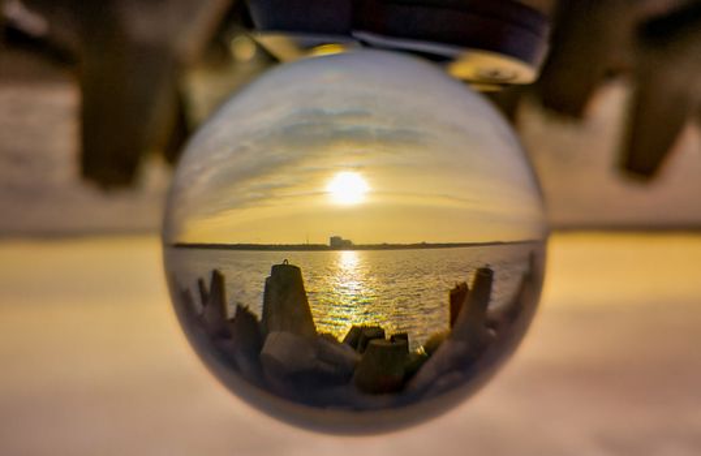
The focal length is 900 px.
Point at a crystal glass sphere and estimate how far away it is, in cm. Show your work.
Pixel: (353, 241)
Edges: (215, 374), (494, 111)
Apparent span = sqrt((494 - 215)**2 + (374 - 111)**2) = 383 px
Physical span ~ 8.0 cm
Depth = focal length * physical span / apparent span = 900 * 8.0 / 383 = 18.8 cm
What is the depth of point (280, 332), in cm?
18.6
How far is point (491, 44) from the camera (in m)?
0.211
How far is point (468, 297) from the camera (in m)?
0.187
